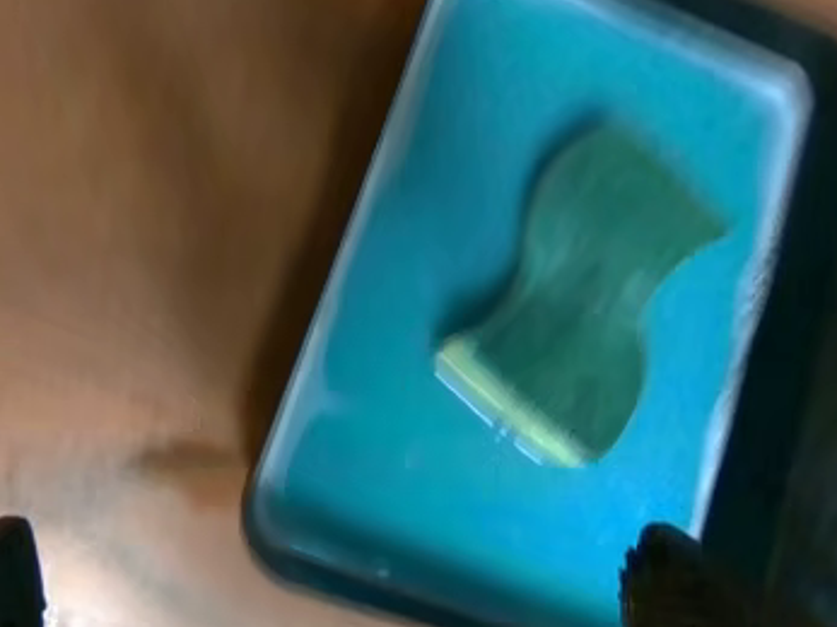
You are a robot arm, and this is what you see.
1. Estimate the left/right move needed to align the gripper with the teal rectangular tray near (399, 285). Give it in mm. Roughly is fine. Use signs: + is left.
-25
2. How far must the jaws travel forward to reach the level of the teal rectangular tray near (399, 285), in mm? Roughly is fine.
202
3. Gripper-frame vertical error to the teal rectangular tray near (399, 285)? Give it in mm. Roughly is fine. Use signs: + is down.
61
